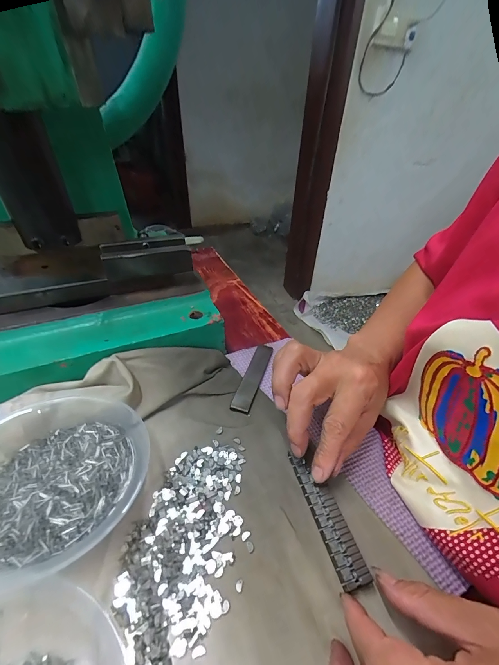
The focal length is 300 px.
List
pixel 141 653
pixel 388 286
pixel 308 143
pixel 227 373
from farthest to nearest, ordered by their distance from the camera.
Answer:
pixel 388 286 → pixel 308 143 → pixel 227 373 → pixel 141 653

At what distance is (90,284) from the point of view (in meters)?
0.311

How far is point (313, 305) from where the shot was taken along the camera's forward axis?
177.5cm

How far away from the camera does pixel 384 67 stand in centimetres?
111.4

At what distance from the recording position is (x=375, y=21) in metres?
1.000

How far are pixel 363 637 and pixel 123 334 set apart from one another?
11.15 inches

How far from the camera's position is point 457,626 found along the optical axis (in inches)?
5.22

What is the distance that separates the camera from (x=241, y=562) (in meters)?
0.186

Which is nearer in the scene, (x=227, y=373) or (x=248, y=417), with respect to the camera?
(x=248, y=417)

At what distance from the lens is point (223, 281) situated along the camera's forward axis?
49.5 cm

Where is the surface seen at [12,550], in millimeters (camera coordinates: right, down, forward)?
(-137, 128, 173)

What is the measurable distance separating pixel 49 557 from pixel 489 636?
0.746 ft

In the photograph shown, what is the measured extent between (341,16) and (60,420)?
136.6 cm

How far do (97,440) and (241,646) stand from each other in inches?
6.35

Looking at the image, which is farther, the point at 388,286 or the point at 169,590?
the point at 388,286

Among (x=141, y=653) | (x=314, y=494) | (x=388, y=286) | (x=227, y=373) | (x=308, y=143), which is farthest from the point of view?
(x=388, y=286)

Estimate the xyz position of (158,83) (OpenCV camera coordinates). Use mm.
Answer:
(-112, -310, 403)

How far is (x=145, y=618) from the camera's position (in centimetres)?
16.8

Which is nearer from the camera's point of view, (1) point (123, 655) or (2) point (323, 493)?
(1) point (123, 655)

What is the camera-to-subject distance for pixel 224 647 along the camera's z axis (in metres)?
0.155

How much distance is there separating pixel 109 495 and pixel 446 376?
9.36 inches

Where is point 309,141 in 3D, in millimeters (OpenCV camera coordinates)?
(253, -780, 1273)

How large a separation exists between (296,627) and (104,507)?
136 millimetres
